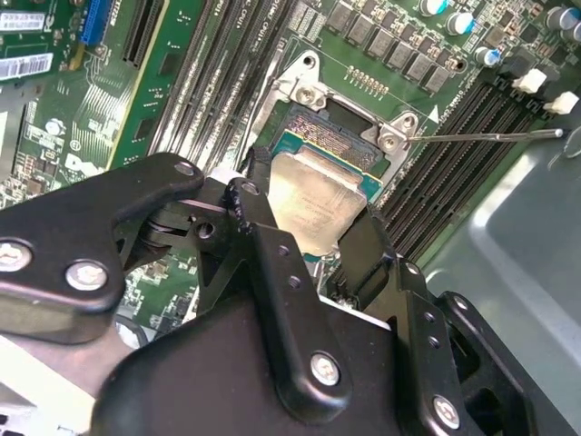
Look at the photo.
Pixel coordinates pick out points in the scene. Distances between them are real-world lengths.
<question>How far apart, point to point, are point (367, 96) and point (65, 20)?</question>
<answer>About 0.124 m.</answer>
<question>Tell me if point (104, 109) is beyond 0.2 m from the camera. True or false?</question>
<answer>false</answer>
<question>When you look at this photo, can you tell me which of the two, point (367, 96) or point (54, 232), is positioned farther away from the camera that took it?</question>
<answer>Point (367, 96).</answer>
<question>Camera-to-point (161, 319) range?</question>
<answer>About 0.231 m.</answer>
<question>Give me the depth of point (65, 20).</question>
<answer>It's roughly 0.128 m from the lens.</answer>
